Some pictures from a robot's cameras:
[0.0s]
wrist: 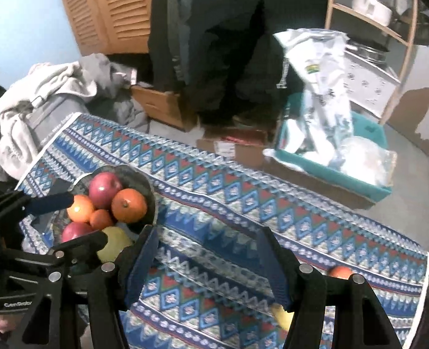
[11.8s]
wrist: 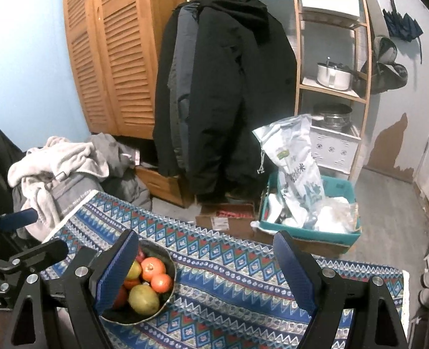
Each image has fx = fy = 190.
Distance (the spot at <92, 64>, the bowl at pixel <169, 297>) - 44.4 inches.
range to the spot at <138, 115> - 33.4 inches.
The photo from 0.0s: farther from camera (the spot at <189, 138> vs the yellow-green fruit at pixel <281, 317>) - The spot at <189, 138>.
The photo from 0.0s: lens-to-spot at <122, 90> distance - 33.5 inches.
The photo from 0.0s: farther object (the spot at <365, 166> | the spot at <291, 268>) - The spot at <365, 166>.
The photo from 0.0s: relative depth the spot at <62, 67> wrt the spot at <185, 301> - 7.8 inches.
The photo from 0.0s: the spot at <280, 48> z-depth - 15.2 inches.
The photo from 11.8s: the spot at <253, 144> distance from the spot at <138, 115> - 22.2 inches.
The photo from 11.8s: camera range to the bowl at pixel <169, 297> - 13.8 inches.
